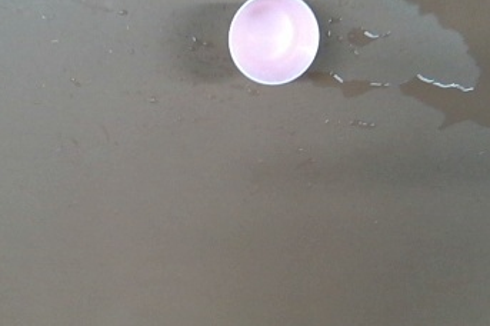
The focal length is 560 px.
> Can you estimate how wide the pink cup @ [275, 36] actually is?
The pink cup @ [275, 36] measures 7.9 centimetres across.
